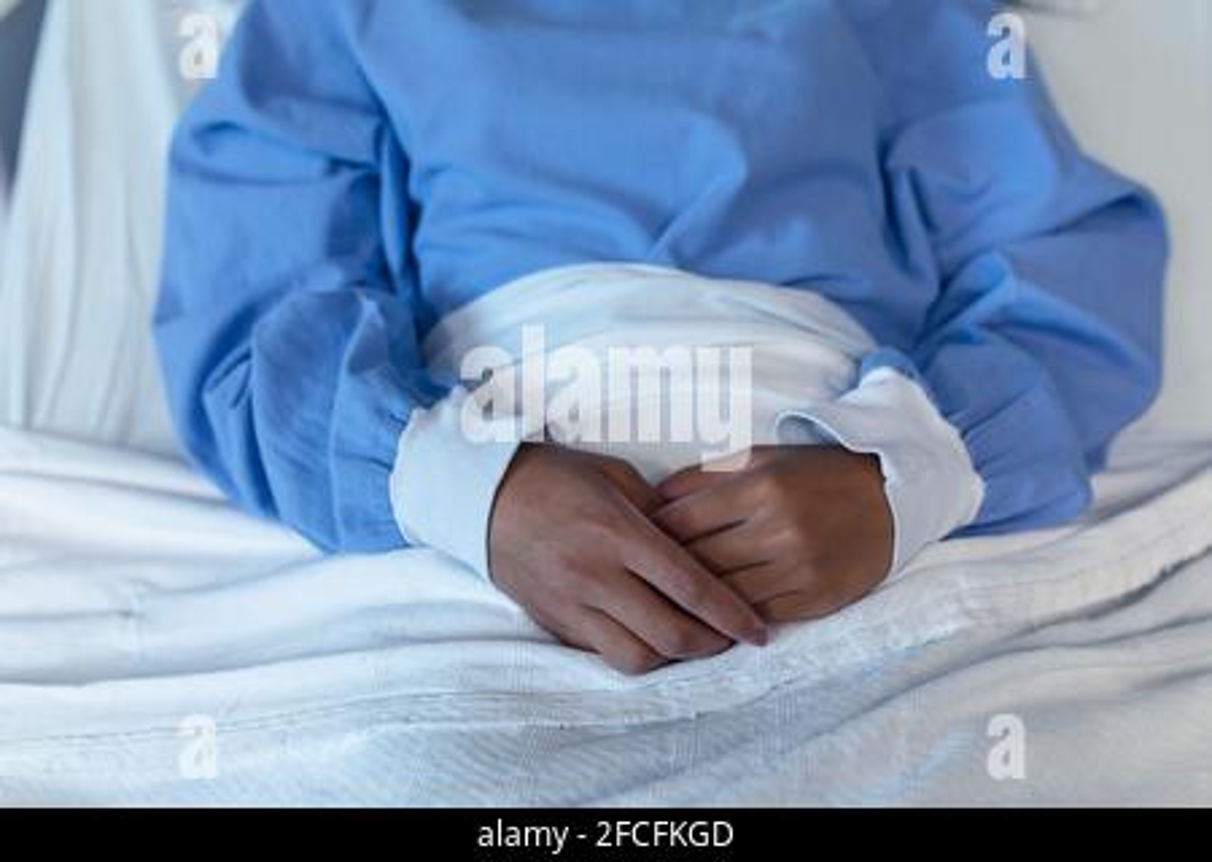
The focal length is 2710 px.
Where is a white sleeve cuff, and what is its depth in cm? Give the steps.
Position in the image: (903, 456)
Endpoints: (847, 394), (962, 526)
Size in pixels = sqrt((962 - 847)**2 + (526 - 394)**2) = 175 px
Physical size ~ 8.5 cm
Depth = focal length * physical size / size in pixels = 2710 * 8.5 / 175 = 131.6 cm
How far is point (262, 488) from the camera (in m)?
1.383
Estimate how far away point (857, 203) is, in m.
1.410
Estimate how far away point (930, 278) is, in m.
1.444
